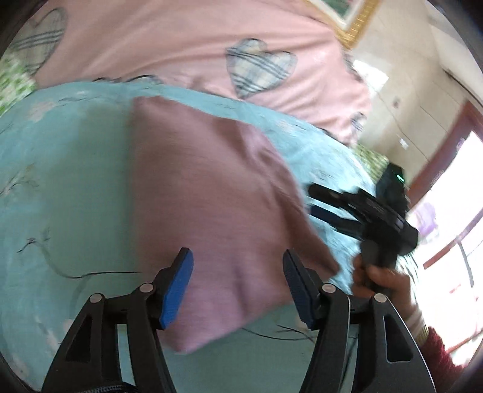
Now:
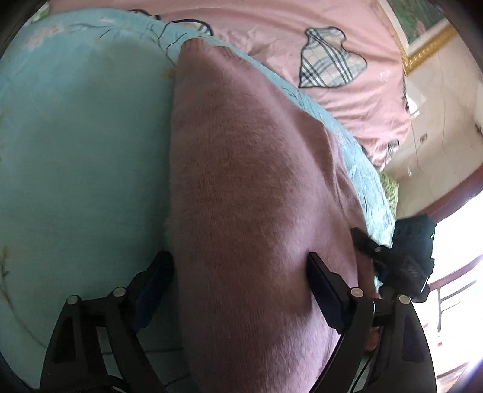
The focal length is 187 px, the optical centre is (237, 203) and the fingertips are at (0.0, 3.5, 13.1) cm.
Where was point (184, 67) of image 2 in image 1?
[136, 119]
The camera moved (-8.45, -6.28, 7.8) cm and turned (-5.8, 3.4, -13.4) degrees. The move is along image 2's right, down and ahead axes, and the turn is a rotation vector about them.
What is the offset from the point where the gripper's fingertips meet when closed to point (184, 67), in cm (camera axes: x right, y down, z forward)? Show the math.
Same point in image 1: (136, 119)
Lens distortion: too large to triangulate
Estimated depth ≈ 12.7 cm
Right of the camera ≈ -4.7 cm
Down from the camera ≈ -11.8 cm
Offset = (right, down, depth) - fingertips = (-4.7, -11.8, 12.7) - (0.0, 3.5, 13.1) = (-4.7, -15.3, -0.4) cm
Between the fingers? no
